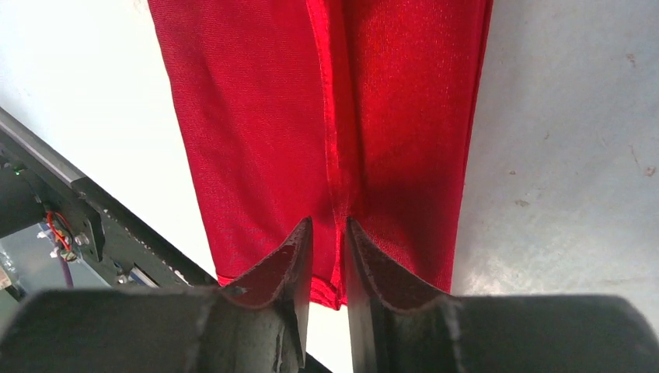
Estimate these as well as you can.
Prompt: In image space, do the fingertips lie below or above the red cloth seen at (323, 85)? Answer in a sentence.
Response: In the photo, the fingertips are below the red cloth seen at (323, 85).

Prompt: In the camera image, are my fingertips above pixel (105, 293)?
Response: Yes.

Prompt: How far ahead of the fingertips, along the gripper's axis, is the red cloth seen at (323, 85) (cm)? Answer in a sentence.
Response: Along the gripper's pointing direction, the red cloth seen at (323, 85) lies ahead of the fingertips by 3 centimetres.

